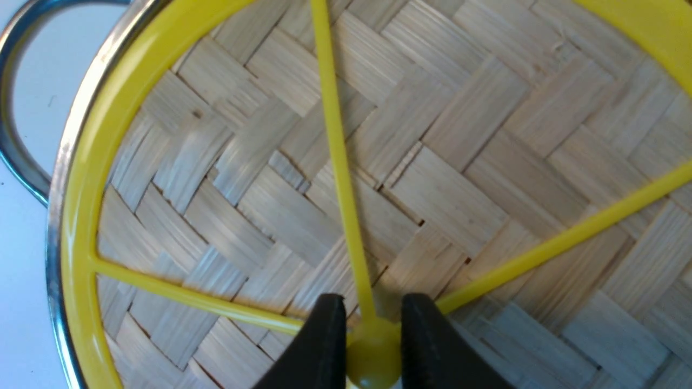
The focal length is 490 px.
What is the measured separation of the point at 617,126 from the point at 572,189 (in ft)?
0.053

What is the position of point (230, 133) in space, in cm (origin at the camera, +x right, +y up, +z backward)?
(-3.3, 1.8, -12.9)

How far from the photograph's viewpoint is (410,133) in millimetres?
118

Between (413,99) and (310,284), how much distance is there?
5.3 cm

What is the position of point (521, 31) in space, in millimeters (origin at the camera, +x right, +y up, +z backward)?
(37, 39, -111)

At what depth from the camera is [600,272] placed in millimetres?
112

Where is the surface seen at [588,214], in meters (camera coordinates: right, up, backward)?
(0.051, -0.003, -0.109)

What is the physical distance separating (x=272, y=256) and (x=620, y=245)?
0.082 m

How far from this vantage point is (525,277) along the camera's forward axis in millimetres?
114

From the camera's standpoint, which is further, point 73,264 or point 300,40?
point 73,264

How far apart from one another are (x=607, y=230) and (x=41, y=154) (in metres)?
0.259

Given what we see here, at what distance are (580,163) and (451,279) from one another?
3.9cm

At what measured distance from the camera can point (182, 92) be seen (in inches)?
5.28

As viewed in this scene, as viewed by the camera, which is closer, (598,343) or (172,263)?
(598,343)

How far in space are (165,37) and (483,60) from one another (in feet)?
0.280

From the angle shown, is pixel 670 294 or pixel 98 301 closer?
pixel 670 294

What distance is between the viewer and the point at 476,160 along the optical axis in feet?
0.376

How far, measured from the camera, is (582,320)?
0.113 metres

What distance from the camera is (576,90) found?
0.108 metres

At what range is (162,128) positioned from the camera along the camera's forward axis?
0.447ft

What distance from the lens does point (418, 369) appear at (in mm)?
94
